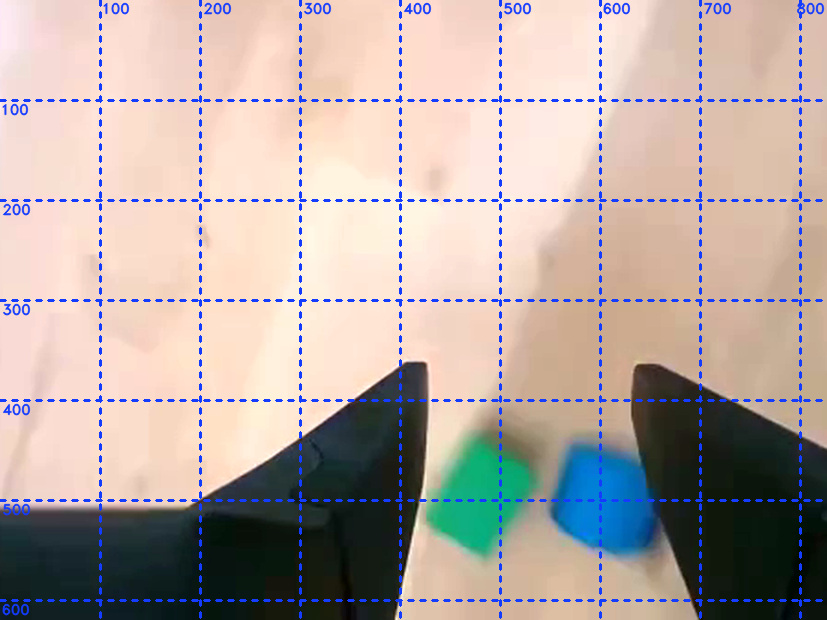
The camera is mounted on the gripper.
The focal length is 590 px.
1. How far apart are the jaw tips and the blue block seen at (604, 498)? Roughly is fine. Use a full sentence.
The straight-line distance between the gripper tips and the blue block seen at (604, 498) is 115 mm.
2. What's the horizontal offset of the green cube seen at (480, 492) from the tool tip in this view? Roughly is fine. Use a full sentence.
Lining my fingers up with the green cube seen at (480, 492) takes a sideways move of 9 mm left.
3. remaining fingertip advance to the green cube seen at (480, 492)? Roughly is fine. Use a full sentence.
The axial distance from the jaws to the green cube seen at (480, 492) is 78 mm.
